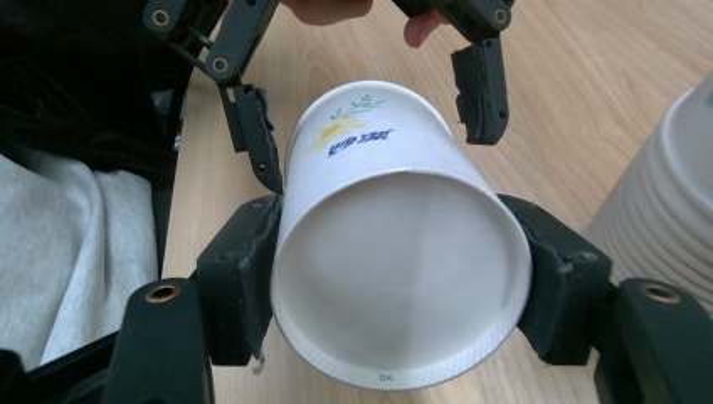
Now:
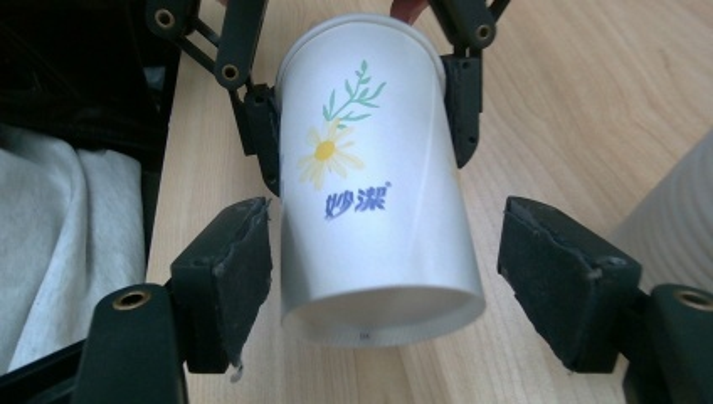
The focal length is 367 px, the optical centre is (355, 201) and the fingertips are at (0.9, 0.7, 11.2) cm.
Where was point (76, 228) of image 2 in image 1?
[96, 240]
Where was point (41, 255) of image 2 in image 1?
[63, 265]
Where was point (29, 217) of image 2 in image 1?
[50, 231]
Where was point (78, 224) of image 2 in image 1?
[97, 237]
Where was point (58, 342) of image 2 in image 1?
[83, 342]
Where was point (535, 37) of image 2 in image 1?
[514, 62]
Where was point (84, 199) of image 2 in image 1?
[102, 215]
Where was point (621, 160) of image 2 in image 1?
[591, 170]
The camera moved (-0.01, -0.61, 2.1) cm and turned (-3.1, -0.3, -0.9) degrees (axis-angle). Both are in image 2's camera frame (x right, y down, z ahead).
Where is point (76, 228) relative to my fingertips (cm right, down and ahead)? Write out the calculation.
In image 1: (96, 240)
Lens distortion: small
Without the rotation = (96, 240) rotated by (3.1, 0.3, 0.9) degrees = (99, 216)
Shift in x = 99 - 76 = 23 px
Pixels from centre = 99 - 355 = -256 px
Depth = (focal length * move right - pixels from centre * move ahead) / shift = (367 * (-0.01) - (-256) * 2.1) / 23 = (-3.67 - (-537.6)) / 23 = 533.93 / 23 = 23.2 cm
Right of the camera ~ -17.9 cm
Down from the camera ~ 1.7 cm
Offset = (right, down, depth) - fingertips = (-17.9, 1.7, 23.2) - (0.9, 0.7, 11.2) = (-18.8, 1.0, 12.0) cm
Would closing now pinch that exact spot? no
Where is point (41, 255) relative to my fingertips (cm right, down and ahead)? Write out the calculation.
In image 1: (63, 265)
Lens distortion: small
Without the rotation = (63, 265) rotated by (3.1, 0.3, 0.9) degrees = (68, 240)
Shift in x = 68 - 41 = 27 px
Pixels from centre = 68 - 355 = -287 px
Depth = (focal length * move right - pixels from centre * move ahead) / shift = (367 * (-0.01) - (-287) * 2.1) / 27 = (-3.67 - (-602.7)) / 27 = 599.03 / 27 = 22.2 cm
Right of the camera ~ -19.3 cm
Down from the camera ~ 3.3 cm
Offset = (right, down, depth) - fingertips = (-19.3, 3.3, 22.2) - (0.9, 0.7, 11.2) = (-20.2, 2.6, 11.0) cm
Would closing now pinch that exact spot? no
